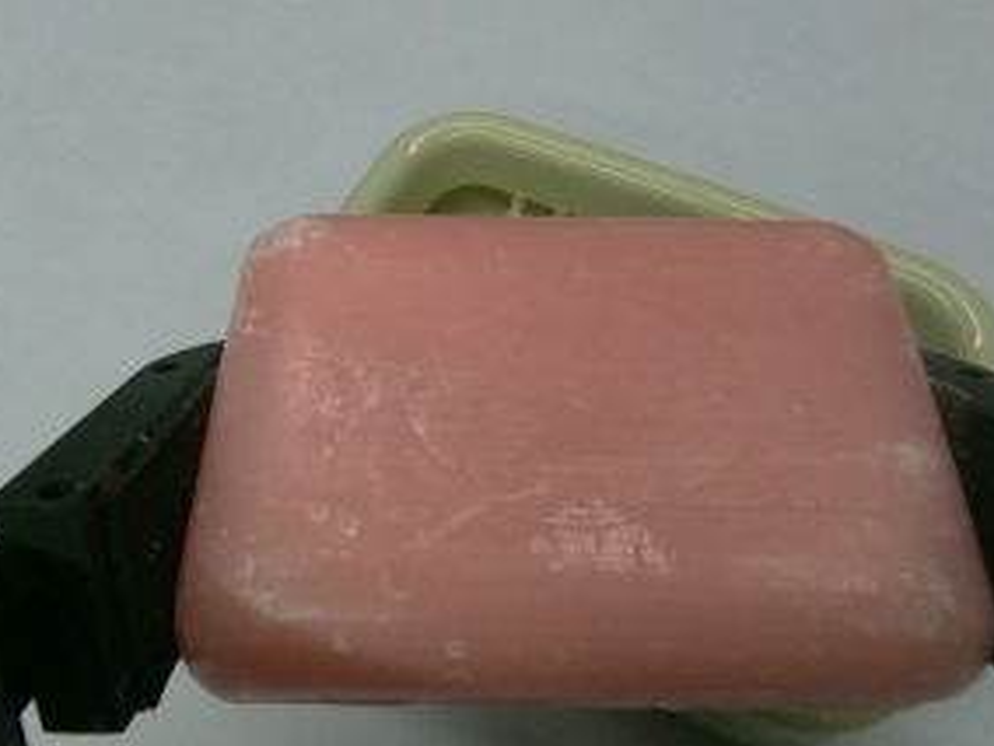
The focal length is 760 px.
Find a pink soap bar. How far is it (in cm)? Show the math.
Location: (579, 474)
Endpoints: (204, 462), (950, 462)
Span in pixels = 950 - 204 = 746 px
Physical span ≈ 7.1 cm
Depth = focal length × physical span / span in pixels = 760 × 7.1 / 746 = 7.2 cm
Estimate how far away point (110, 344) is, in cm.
17.9
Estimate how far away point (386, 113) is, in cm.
20.7
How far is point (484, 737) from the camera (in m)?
0.134
